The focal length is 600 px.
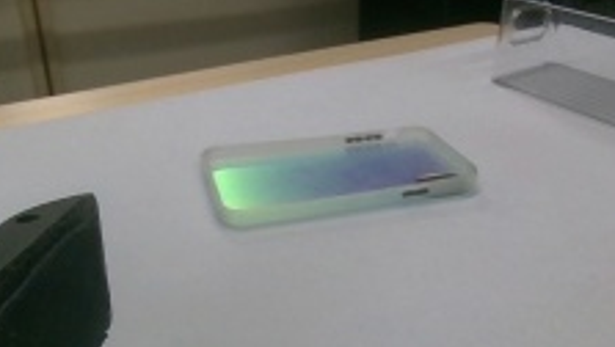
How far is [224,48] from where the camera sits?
176.8cm

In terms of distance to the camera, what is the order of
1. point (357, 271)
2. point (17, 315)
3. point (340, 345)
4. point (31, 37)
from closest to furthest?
point (17, 315)
point (340, 345)
point (357, 271)
point (31, 37)

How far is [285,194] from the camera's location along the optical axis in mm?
325

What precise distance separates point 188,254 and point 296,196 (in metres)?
0.070

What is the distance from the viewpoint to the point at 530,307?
250 millimetres

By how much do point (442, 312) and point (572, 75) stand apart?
0.881 feet

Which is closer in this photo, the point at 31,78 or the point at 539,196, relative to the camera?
the point at 539,196

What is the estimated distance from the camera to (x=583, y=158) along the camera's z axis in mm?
376

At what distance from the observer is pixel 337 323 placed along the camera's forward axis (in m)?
0.240

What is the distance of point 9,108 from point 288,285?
325 millimetres

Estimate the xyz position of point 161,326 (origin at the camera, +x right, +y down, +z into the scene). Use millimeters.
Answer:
(-57, 60, 236)

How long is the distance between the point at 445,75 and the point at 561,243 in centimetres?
24.7

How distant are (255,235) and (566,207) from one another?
0.556 ft

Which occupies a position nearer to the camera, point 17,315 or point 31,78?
point 17,315

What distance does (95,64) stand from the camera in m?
1.552

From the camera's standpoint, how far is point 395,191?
31.9 centimetres

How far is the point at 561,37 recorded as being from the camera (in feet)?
1.422

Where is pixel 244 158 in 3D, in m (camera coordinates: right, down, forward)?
(-0.037, -0.009, 0.356)

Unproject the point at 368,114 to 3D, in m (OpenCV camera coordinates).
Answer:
(0.044, -0.042, 0.430)

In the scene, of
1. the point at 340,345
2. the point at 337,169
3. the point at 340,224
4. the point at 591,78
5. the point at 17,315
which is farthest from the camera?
the point at 591,78

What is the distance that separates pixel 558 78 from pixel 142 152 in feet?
1.004

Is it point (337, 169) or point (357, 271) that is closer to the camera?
point (357, 271)

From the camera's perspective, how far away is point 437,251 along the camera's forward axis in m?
0.283
